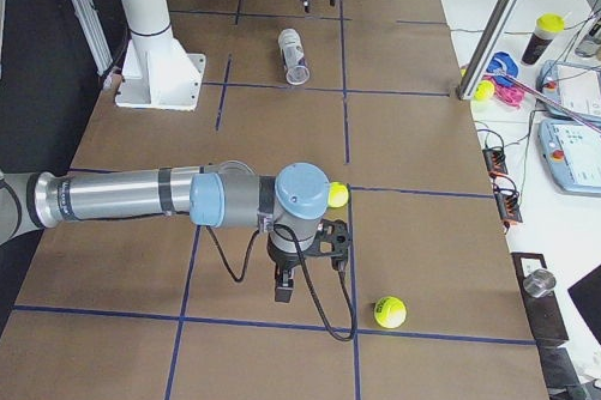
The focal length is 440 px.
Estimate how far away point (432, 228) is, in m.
1.16
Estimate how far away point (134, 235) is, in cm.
114.9
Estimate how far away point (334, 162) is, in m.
1.29
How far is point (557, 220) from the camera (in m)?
1.30
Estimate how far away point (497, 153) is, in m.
1.37
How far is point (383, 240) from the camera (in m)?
1.14
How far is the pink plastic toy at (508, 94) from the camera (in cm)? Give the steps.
Edge pixels: (495, 87), (522, 101)
Actual size ~ 10.4 cm
Size in pixels = sqrt((522 - 495)**2 + (101 - 87)**2) = 30 px
Distance from the camera = focal length * actual size / size in pixels = 440 * 10.4 / 30 = 152.5 cm
